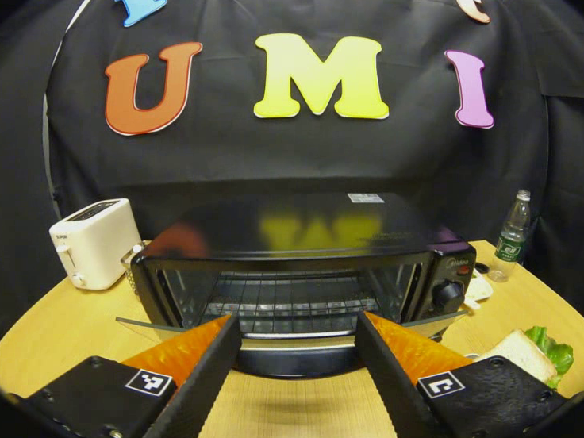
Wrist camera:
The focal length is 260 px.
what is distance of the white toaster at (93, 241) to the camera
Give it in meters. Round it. Roughly 0.38 m from the viewpoint.
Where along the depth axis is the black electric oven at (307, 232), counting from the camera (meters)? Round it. Its depth is about 0.25 m.
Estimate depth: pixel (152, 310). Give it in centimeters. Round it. Close to 23 cm.
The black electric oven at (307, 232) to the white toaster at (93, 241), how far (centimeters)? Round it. About 42 cm, straight-line.
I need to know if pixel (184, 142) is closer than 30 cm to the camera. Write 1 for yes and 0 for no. 0
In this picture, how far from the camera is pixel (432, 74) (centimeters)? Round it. Depth: 52 cm.
